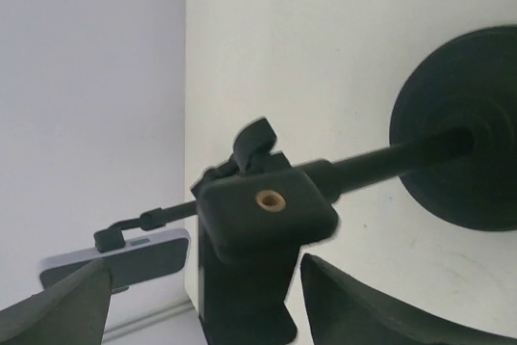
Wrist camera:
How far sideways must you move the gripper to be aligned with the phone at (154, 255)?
left 2.2 in

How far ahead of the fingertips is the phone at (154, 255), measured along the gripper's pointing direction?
about 5.3 in

